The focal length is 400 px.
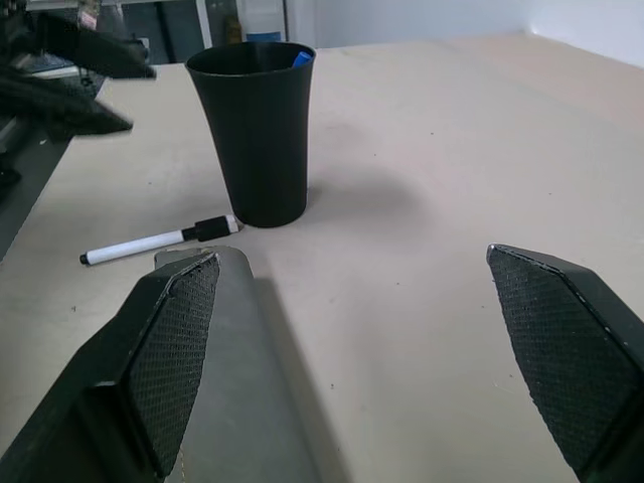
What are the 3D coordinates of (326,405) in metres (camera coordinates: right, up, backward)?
(0.007, -0.079, -0.189)

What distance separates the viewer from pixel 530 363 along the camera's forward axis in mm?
82

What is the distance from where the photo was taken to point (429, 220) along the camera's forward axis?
0.30 metres

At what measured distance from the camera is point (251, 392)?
0.549ft

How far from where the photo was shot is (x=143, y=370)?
6.2 cm

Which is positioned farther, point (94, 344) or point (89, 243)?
point (89, 243)

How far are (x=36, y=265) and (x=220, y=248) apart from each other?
0.15m

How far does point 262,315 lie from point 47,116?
0.525ft

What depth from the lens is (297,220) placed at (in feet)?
1.02

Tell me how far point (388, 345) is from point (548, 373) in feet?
0.47

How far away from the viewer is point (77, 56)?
0.26 metres

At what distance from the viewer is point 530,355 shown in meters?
0.08

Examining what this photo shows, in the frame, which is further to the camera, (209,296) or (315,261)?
(315,261)

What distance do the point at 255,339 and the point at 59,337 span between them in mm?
128

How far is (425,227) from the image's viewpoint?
0.30 metres

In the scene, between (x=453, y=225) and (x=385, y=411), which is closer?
(x=385, y=411)

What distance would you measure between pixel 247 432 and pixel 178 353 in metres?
0.10

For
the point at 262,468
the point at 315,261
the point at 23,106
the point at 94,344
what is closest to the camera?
the point at 94,344

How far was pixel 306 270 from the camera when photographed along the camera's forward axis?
0.27 metres

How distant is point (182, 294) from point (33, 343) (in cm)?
20.9

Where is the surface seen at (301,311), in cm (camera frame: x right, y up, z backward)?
(-0.6, -4.3, -23.6)

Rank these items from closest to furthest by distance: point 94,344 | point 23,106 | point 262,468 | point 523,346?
point 94,344
point 523,346
point 262,468
point 23,106

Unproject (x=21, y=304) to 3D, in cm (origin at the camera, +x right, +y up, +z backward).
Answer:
(-18.6, -4.2, -25.3)
